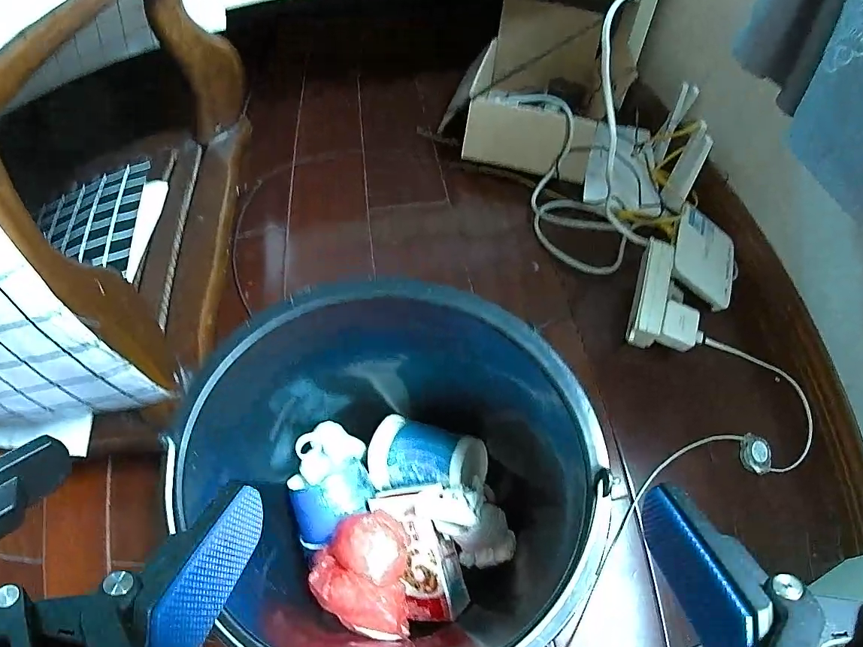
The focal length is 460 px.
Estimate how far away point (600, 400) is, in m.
0.511
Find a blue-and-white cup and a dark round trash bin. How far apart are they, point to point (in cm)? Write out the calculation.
Blue-and-white cup: at (409, 451), depth ~ 37.1 cm
Dark round trash bin: at (355, 353), depth ~ 32.7 cm
Offset in the image plane ~ 8.8 cm
Depth offset = 37.1 - 32.7 = 4.4 cm
Distance = sqrt(offset in the image plane**2 + depth offset**2) = sqrt(8.8**2 + 4.4**2) = 9.8 cm
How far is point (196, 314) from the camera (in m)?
0.432
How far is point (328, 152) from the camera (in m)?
0.704
